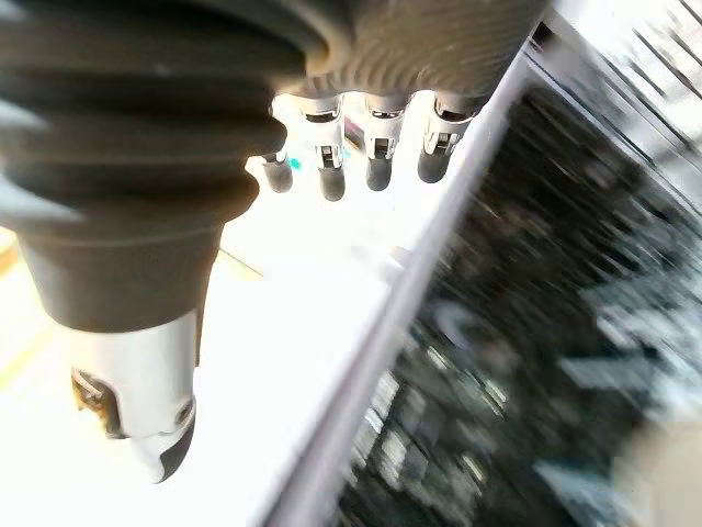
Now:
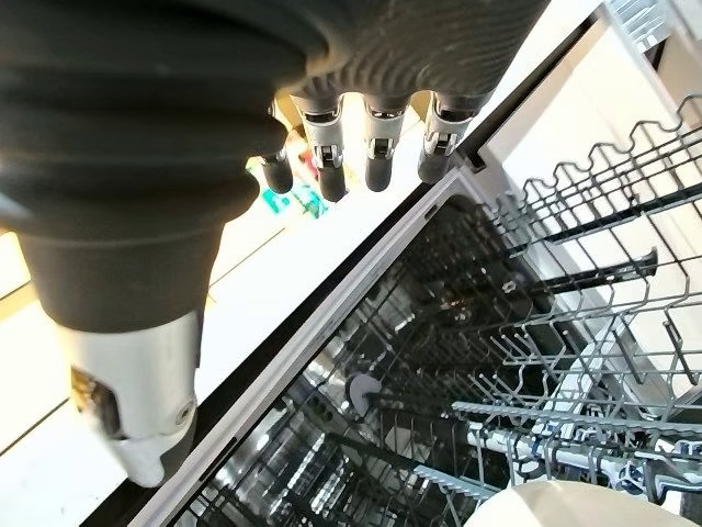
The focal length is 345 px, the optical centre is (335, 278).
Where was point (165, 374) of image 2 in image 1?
on the gripper
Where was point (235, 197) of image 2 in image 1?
on the gripper
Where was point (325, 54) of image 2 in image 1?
on the gripper
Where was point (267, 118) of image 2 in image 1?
on the gripper
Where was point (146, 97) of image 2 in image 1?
on the gripper
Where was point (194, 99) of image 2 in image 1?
on the gripper
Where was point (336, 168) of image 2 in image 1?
on the gripper
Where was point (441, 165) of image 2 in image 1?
on the gripper
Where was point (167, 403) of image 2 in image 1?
on the gripper
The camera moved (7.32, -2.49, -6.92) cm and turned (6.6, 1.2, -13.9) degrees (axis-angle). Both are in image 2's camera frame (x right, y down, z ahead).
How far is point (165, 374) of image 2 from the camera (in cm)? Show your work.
Match in image 1: it moves with the camera, so can't triangulate
Depth ≈ 7.8 cm
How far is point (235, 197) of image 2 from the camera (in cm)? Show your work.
Match in image 1: it moves with the camera, so can't triangulate
Depth ≈ 6.5 cm
